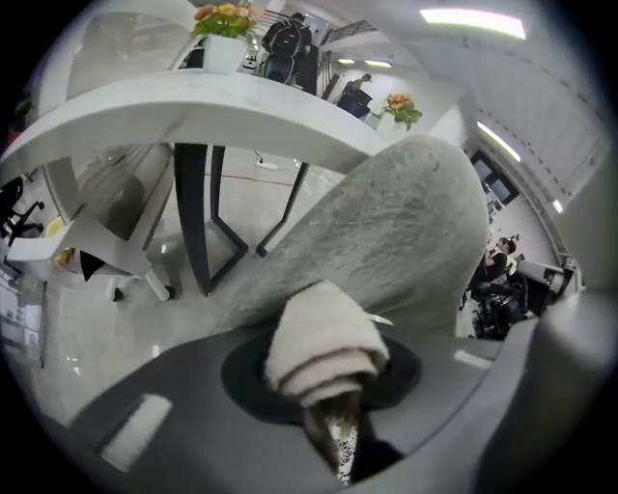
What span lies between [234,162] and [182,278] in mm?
1073

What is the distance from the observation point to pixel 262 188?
3.636ft

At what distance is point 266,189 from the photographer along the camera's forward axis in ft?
3.668

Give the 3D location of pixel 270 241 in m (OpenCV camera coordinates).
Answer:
(-0.254, -0.019, 0.881)

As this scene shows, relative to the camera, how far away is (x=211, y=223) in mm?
765

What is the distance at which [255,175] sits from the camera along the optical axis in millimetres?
1151

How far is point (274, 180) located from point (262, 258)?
2.519 ft

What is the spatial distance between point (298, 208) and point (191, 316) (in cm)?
100.4

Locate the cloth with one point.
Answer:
(323,346)

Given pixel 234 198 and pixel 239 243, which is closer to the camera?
pixel 239 243

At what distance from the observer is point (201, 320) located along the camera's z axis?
1.729 ft

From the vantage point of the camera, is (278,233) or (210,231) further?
(278,233)

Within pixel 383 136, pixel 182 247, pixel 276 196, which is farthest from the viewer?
pixel 276 196

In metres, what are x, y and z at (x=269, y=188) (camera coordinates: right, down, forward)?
(-0.350, -0.469, 1.145)

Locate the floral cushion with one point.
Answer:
(345, 450)

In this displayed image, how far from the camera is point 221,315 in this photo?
0.582 meters

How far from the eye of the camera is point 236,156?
1182 millimetres

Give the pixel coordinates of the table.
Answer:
[192, 105]

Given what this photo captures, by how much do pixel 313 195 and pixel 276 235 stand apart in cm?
64.1

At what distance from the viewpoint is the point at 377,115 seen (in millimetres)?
2785
